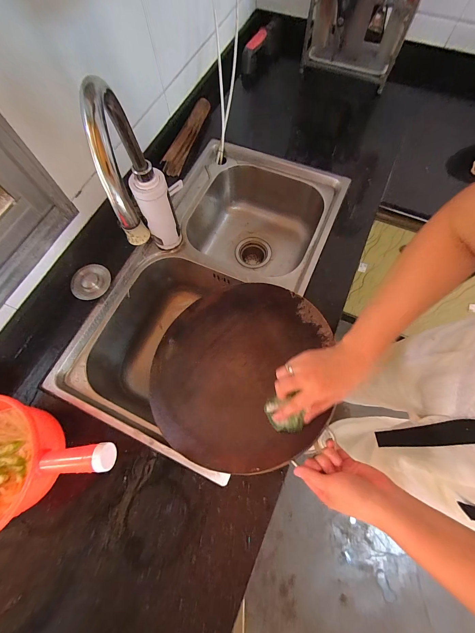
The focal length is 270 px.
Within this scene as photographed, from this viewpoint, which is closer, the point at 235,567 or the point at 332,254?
the point at 235,567

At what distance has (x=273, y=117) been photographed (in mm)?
937

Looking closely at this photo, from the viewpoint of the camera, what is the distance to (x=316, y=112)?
2.998 feet

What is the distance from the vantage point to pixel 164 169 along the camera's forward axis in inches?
26.67

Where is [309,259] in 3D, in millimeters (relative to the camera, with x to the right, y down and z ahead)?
(165, -131, 608)

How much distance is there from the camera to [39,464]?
14.87 inches

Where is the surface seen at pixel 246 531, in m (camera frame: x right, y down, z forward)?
(0.015, 0.344, 0.424)

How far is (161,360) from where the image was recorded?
0.545 m

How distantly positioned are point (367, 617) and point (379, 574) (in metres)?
0.147

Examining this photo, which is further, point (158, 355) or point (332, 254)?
point (332, 254)

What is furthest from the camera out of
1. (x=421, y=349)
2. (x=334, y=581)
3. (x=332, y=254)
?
(x=332, y=254)

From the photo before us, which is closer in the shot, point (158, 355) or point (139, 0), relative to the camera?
point (158, 355)

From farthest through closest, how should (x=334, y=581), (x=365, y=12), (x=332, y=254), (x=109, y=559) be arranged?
(x=332, y=254)
(x=334, y=581)
(x=365, y=12)
(x=109, y=559)

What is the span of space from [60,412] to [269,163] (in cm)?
75.4

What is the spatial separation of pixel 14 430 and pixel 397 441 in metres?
0.691

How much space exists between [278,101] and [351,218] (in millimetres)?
636

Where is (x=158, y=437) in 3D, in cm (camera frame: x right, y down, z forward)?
(-14.3, 21.9, 48.0)

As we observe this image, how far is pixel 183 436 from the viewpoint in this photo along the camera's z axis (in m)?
0.449

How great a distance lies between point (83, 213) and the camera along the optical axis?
55.9 cm

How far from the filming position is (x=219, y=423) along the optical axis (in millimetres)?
442

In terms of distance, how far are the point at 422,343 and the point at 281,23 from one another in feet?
3.321

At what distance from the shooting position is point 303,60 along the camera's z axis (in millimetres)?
795

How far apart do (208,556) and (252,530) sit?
0.075 m
